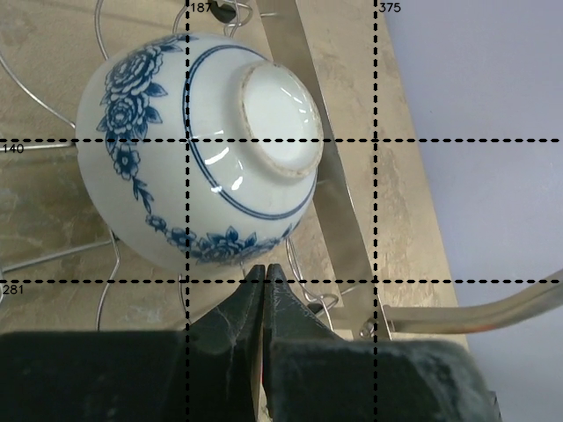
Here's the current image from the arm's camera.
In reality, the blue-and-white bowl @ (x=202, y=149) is 100 millimetres wide.
